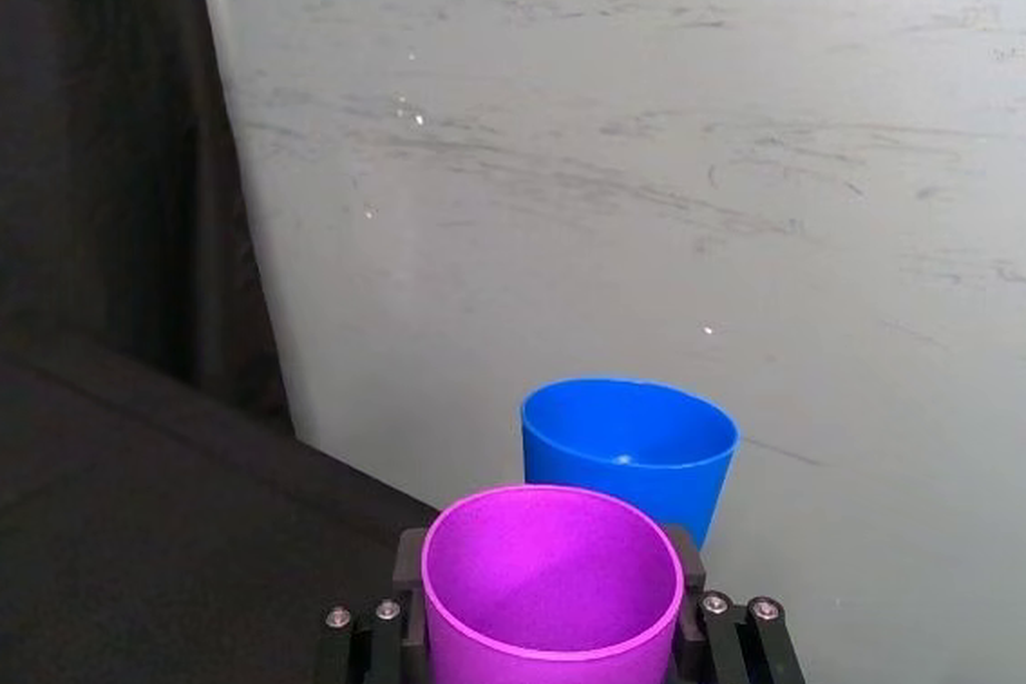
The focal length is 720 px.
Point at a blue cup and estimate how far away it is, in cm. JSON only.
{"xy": [641, 442], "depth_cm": 24.6}
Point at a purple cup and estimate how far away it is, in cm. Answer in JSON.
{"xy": [552, 581], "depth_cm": 16.6}
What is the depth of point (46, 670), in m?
0.336
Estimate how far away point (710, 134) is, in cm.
53.4
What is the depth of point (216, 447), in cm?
50.5
